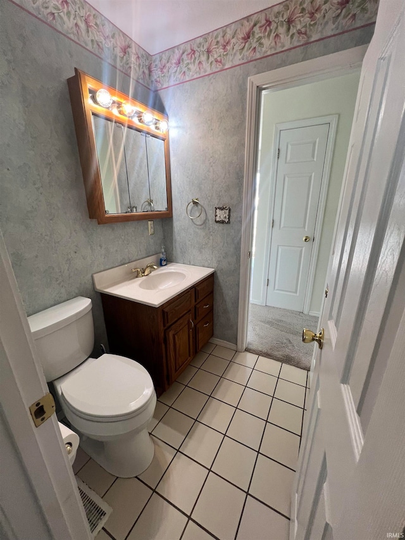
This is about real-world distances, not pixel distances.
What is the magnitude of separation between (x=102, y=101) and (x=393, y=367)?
5.65ft

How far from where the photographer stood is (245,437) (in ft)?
4.36

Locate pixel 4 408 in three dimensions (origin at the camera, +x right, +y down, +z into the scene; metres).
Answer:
(-0.36, 0.25, 0.39)

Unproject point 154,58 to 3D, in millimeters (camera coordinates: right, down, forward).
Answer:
(-383, -1671, 1700)

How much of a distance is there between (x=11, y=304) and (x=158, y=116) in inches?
70.7

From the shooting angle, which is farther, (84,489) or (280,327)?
(280,327)

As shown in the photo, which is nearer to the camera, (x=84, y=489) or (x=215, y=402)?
(x=84, y=489)

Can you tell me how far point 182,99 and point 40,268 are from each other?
1608mm

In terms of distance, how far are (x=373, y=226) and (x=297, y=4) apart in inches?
66.2

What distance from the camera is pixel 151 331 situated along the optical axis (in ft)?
4.64

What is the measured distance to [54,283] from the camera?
1314 mm

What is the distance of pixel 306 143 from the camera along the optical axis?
222cm

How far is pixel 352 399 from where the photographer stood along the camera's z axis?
0.41m

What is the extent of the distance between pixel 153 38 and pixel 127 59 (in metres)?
0.23

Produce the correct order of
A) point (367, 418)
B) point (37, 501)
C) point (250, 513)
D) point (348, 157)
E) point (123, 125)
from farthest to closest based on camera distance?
point (123, 125) > point (348, 157) > point (250, 513) > point (37, 501) > point (367, 418)

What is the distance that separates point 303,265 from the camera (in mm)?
2529

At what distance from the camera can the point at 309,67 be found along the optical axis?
1285 millimetres

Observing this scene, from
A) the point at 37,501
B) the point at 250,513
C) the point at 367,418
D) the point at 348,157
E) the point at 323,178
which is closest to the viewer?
the point at 367,418

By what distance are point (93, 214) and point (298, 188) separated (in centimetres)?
207

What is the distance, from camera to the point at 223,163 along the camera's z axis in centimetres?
167

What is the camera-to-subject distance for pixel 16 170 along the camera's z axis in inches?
42.9

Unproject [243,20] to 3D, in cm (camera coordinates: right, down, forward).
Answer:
(26, -159, 137)
